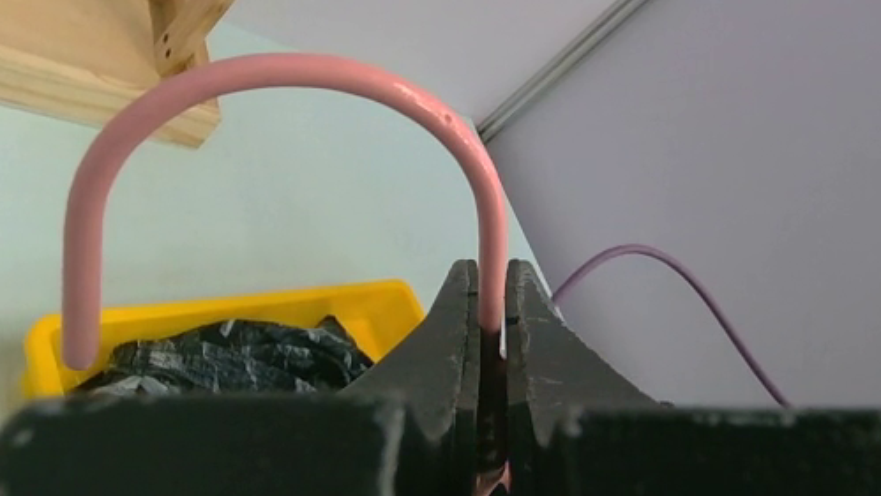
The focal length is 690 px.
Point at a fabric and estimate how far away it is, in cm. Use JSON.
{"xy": [233, 355], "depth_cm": 53.6}
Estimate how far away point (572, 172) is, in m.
1.209
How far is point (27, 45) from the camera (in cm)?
64.1
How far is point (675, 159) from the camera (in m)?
1.107
